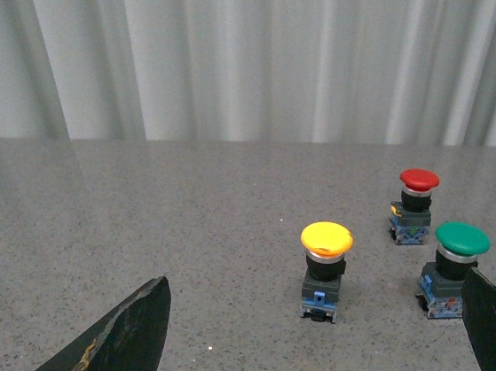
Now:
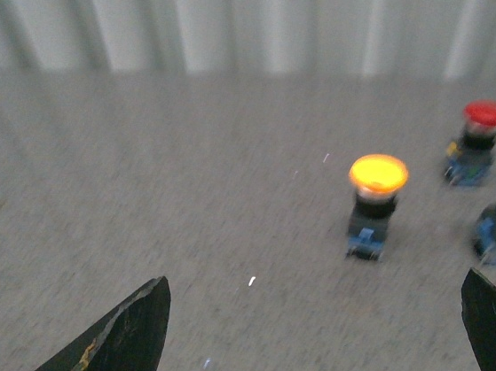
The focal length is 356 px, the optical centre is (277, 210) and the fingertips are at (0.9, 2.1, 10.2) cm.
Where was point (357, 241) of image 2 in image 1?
[310, 304]
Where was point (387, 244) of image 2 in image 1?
[339, 305]
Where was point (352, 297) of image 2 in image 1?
[308, 361]
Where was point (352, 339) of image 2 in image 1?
out of view
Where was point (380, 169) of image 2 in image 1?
[327, 235]
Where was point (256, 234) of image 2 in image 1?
[213, 301]
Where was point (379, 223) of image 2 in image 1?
[329, 286]
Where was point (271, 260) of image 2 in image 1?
[228, 328]
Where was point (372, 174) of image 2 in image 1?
[320, 240]
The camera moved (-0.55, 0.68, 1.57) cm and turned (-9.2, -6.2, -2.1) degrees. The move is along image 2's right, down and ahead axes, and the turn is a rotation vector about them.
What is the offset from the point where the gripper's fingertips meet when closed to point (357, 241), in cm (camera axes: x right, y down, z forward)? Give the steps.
Match in image 1: (310, 304)
Lens distortion: small
With the camera's turn undone = (310, 304) rotated by (9.2, 6.2, 2.1) degrees = (346, 248)
Shift in x = 346 - 357 = -11 px
Pixels from centre = 346 - 277 = 69 px
Depth = (focal length * move right - pixels from centre * move ahead) / shift = (356 * (-0.55) - 69 * 1.57) / (-11) = (-195.8 - 108.33) / (-11) = -304.13 / (-11) = 27.6 cm
Right of the camera = (x - centre x) * depth / focal length = (357 - 277) * 27.6 / 356 = 6.2 cm
Down from the camera = (y - centre y) * depth / focal length = (241 - 210) * 27.6 / 356 = 2.4 cm
Offset = (right, down, depth) - fingertips = (6.2, 2.4, 27.6) - (0.9, 2.1, 10.2) = (5.3, 0.3, 17.4) cm
Between the fingers? no
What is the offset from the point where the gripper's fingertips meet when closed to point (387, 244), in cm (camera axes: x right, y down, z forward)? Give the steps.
Match in image 1: (339, 305)
Lens distortion: small, but there's too little parallax to triangulate reliably
Depth by eye: about 29.3 cm
Right of the camera = (x - centre x) * depth / focal length = (387 - 277) * 29.3 / 356 = 9.1 cm
Down from the camera = (y - centre y) * depth / focal length = (244 - 210) * 29.3 / 356 = 2.8 cm
Offset = (right, down, depth) - fingertips = (9.1, 2.8, 29.3) - (0.9, 2.1, 10.2) = (8.2, 0.7, 19.1) cm
Between the fingers? no
